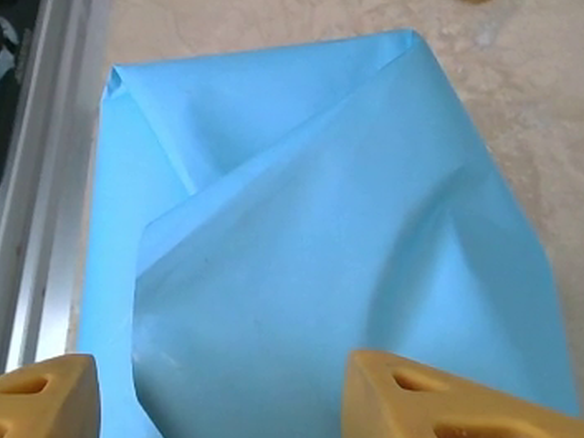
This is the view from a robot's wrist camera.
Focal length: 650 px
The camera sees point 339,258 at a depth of 10 centimeters.
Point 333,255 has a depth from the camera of 10 centimeters.
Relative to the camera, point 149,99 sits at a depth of 13 centimeters.
